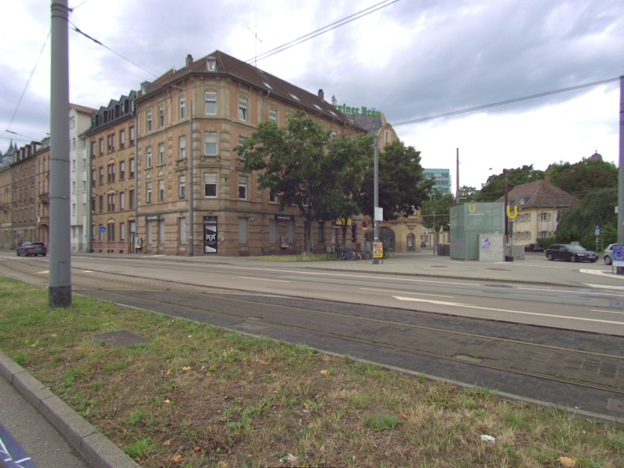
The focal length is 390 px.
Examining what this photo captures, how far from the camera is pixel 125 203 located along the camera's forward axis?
1623 inches

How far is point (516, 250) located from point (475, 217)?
300 inches

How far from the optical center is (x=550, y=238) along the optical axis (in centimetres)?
6457

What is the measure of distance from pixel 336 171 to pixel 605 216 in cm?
4754

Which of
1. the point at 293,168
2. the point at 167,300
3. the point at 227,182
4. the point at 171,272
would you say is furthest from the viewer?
the point at 227,182

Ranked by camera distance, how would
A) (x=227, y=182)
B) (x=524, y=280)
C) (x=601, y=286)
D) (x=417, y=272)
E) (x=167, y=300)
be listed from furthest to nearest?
(x=227, y=182), (x=417, y=272), (x=524, y=280), (x=601, y=286), (x=167, y=300)

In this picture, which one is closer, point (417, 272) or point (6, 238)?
point (417, 272)

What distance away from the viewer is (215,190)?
3341 centimetres

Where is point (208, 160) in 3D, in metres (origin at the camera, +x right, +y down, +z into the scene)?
(-8.96, -6.19, 33.14)

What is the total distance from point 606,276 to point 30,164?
2951 inches

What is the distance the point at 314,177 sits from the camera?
31.1 meters

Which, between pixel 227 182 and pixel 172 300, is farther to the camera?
pixel 227 182

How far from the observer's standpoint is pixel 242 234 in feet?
115

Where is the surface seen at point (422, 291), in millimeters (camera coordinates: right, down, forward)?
(3377, 1707, 12112)

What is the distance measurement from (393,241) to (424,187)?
24.0 metres

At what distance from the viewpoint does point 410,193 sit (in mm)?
41159

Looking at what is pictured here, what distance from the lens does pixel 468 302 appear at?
9748 mm

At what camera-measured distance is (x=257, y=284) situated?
44.5ft

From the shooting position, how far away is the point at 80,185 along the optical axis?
159ft

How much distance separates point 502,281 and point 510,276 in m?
1.55

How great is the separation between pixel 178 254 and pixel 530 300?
30163 mm

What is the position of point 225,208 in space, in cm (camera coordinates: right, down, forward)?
(-748, -215, 3324)
